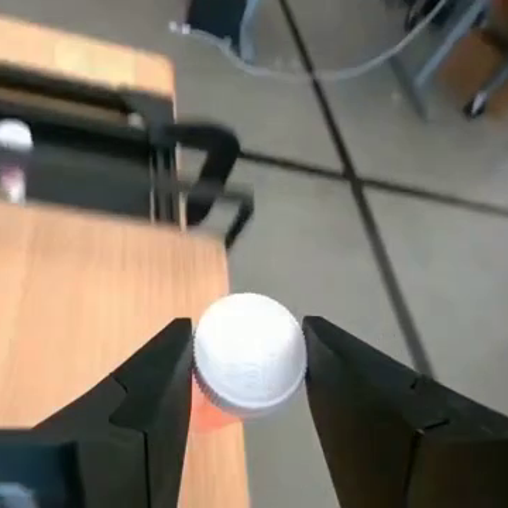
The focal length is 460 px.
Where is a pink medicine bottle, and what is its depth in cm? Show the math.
Location: (244, 354)
Endpoints: (246, 292), (251, 418)
Apparent span = sqrt((251 - 246)**2 + (418 - 292)**2) = 126 px
Real span ~ 2.7 cm
Distance from the camera = focal length * real span / apparent span = 460 * 2.7 / 126 = 9.9 cm
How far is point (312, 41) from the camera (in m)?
2.82
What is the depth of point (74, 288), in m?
0.20
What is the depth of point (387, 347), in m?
1.58
